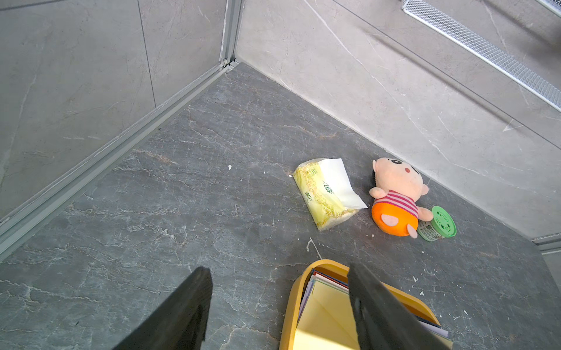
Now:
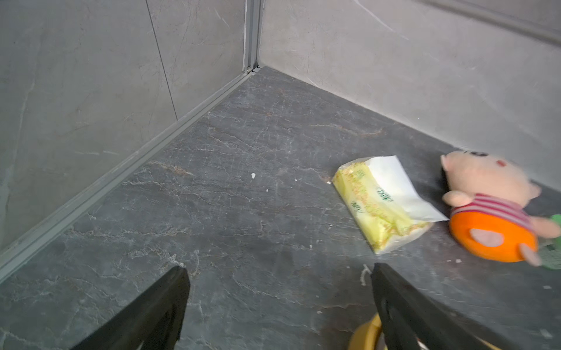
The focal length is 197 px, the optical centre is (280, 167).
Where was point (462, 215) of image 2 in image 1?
[378, 205]
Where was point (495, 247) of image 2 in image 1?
[393, 226]
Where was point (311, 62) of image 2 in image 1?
[284, 66]
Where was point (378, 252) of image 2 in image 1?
[320, 229]
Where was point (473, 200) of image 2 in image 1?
[386, 195]
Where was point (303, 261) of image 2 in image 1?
[266, 235]
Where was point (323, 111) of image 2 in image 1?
[291, 112]
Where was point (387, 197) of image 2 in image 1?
[330, 190]
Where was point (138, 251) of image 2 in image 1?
[134, 226]
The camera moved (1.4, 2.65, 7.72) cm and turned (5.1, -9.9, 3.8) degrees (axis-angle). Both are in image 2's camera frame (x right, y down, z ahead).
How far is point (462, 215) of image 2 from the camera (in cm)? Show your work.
Match in image 1: (378, 205)
Lens distortion: small
Without the rotation = (378, 205) rotated by (-5.1, 9.9, -3.8) degrees = (431, 220)
Parallax in x = 431 − 462 = -31 px
Pixels from centre = 431 − 280 = 151 px
Depth = (focal length × move right − pixels from centre × move ahead) ÷ parallax = (197 × 1.4 − 151 × 7.72) ÷ (-31) = (275.8 − 1165.72) ÷ (-31) = -889.92 ÷ (-31) = 28.7 cm
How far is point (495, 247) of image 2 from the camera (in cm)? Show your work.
Match in image 1: (393, 226)
Lens distortion: small
Without the rotation = (393, 226) rotated by (-5.1, 9.9, -3.8) degrees = (454, 245)
Parallax in x = 454 − 495 = -41 px
Pixels from centre = 454 − 280 = 174 px
Depth = (focal length × move right − pixels from centre × move ahead) ÷ parallax = (197 × 1.4 − 174 × 7.72) ÷ (-41) = (275.8 − 1343.28) ÷ (-41) = -1067.48 ÷ (-41) = 26.0 cm
